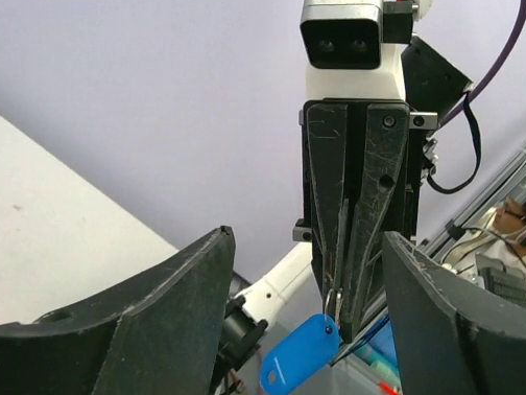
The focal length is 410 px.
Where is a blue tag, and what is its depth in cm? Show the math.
Pixel: (308, 348)
Opposite edges: (262, 385), (336, 326)
Size in pixels = sqrt((336 - 262)^2 + (385 - 326)^2) = 95 px
True size ≈ 4.2 cm
Depth = focal length * true size / size in pixels = 410 * 4.2 / 95 = 18.1 cm
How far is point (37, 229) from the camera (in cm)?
63.3
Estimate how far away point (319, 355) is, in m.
0.18
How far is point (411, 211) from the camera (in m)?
0.25
